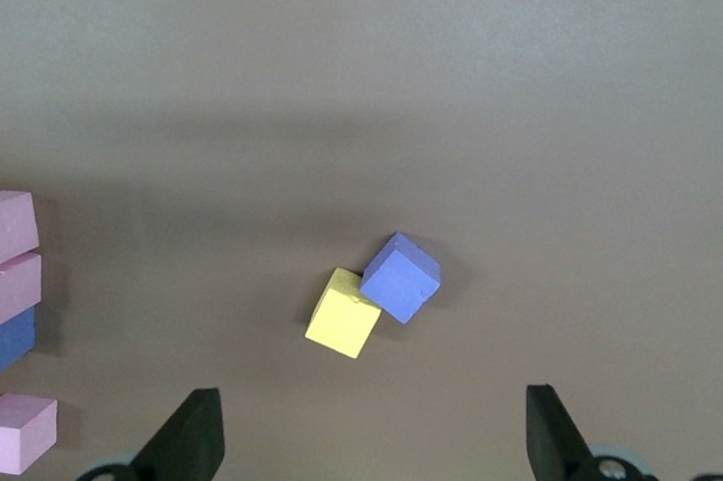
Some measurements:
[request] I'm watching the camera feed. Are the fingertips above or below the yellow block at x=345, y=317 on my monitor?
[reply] below
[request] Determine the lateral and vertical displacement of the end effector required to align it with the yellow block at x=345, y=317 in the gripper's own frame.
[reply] left 5.1 cm; down 9.5 cm
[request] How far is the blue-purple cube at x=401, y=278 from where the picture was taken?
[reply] 51.3 cm
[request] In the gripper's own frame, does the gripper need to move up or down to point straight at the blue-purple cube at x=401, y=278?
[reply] down
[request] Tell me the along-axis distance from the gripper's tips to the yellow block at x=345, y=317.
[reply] 35.5 cm
